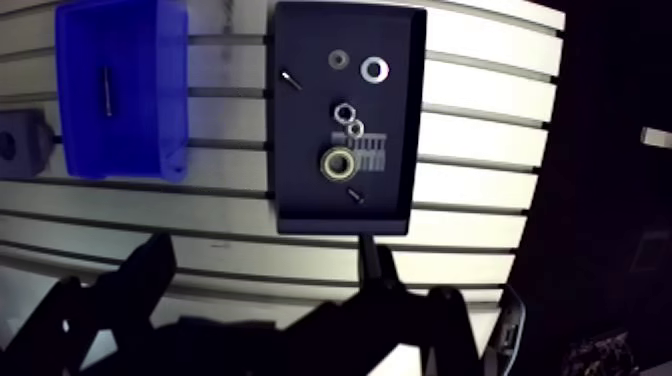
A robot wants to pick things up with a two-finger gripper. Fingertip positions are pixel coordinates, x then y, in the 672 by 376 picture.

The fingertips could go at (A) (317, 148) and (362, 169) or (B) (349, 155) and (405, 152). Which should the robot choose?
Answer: A

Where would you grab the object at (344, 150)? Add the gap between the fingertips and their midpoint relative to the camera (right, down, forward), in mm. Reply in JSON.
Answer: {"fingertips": [[309, 166], [368, 156]], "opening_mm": 55, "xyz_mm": [7, -34, 354]}

